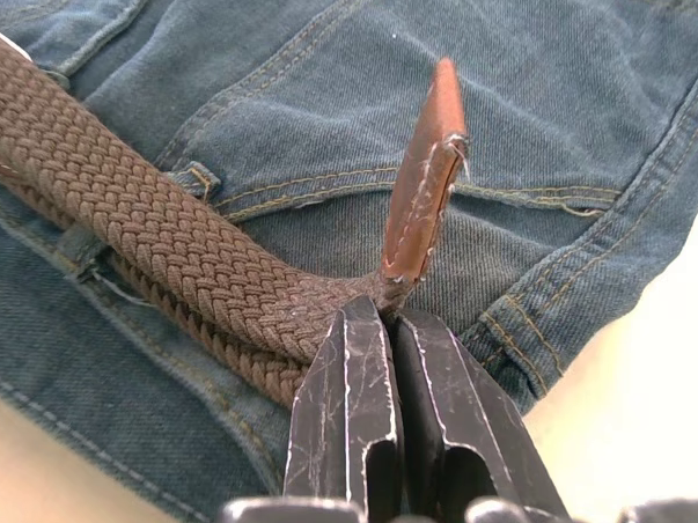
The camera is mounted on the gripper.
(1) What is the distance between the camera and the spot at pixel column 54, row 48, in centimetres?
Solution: 17.2cm
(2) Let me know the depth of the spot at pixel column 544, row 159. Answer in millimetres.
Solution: 150mm
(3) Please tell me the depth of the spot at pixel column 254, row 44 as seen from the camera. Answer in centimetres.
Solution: 18.2cm
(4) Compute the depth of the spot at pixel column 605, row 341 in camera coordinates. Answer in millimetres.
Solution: 122mm
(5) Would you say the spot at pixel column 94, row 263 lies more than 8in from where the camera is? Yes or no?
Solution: no
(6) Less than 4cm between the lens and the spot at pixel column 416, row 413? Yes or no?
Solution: no
